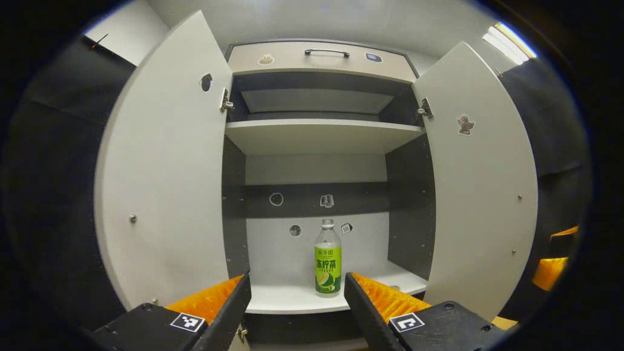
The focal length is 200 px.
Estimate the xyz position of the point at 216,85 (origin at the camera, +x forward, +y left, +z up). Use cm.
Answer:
(28.9, 16.9, 19.2)

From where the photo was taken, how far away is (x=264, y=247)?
0.56 meters

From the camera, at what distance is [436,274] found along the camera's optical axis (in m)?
0.33

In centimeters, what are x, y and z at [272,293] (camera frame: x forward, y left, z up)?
(39.3, 9.6, -33.5)

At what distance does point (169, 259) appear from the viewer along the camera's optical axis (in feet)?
0.47

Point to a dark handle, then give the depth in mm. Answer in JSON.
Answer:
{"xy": [327, 51], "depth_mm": 397}

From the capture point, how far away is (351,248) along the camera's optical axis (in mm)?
595

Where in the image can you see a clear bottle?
(328, 258)

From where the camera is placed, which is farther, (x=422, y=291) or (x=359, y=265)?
(x=359, y=265)

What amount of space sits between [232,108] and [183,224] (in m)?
0.29

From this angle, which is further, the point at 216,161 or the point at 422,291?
the point at 422,291

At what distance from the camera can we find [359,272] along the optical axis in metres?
0.53

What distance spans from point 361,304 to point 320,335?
1.706 ft

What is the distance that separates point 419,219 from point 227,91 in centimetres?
57.9

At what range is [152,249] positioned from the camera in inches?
4.76

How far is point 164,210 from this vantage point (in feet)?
0.51

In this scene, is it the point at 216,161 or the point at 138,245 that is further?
the point at 216,161

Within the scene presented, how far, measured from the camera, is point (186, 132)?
20.4 cm

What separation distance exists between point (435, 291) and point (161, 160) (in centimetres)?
58.2
